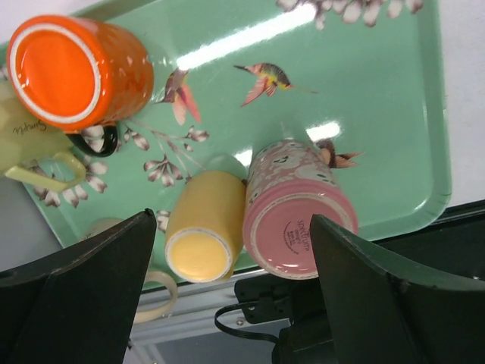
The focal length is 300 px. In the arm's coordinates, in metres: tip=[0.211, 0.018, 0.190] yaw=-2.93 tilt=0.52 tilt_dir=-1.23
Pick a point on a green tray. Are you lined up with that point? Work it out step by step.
Green tray: pixel (378, 98)
Spot straight below the gripper: (252, 142)
Error right in the image ~ 0.123 m
Error up in the image ~ 0.045 m
Image right, in the arm's axes = (cos(yaw), sin(yaw)) = (cos(-2.93), sin(-2.93)) = (-0.978, -0.210)
Image up, in the arm's axes = (-sin(yaw), cos(yaw)) = (0.210, -0.978)
Move = error right * image right + error up * image up = 0.123 * (-0.978, -0.210) + 0.045 * (0.210, -0.978) = (-0.111, -0.070) m
New position = tip + move = (0.211, 0.018) + (-0.111, -0.070) = (0.100, -0.052) m
Length of the move = sqrt((-0.111)**2 + (-0.070)**2) = 0.131 m
Lined up (within 0.02 m)? 0.131 >= 0.02, so no
